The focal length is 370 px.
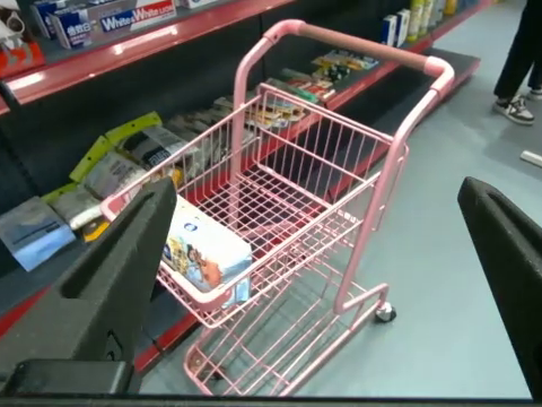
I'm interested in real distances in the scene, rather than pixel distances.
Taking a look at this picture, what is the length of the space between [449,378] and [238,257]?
895mm

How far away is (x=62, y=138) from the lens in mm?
988

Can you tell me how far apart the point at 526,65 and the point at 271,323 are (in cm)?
173.9

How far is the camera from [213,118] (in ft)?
3.865

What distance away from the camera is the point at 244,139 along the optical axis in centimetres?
110.5

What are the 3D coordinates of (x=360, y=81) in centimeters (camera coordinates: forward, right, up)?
(136.0, 33.0, 45.0)

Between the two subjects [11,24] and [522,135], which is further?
[522,135]

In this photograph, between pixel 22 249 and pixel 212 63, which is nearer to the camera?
pixel 22 249

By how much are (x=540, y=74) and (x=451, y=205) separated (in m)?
1.063

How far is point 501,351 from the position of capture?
114.8cm

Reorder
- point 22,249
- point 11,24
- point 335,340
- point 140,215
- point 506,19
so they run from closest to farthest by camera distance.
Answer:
point 140,215, point 11,24, point 22,249, point 335,340, point 506,19

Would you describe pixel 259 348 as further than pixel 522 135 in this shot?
No

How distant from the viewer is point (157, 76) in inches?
42.58

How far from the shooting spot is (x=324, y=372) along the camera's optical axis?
1113 millimetres

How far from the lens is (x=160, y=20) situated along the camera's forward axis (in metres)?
0.739

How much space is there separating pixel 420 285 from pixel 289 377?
55.9 cm

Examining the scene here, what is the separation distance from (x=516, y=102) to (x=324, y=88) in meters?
1.274

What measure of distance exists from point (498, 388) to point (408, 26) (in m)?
1.381

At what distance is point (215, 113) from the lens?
1.198m

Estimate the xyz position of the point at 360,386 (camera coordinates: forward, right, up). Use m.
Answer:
(1.087, 0.264, -0.540)

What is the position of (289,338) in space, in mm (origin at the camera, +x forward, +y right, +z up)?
(1215, 59, -442)

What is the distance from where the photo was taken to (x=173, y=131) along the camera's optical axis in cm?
107.9

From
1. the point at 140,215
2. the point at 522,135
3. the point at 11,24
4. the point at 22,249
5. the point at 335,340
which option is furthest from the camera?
the point at 522,135
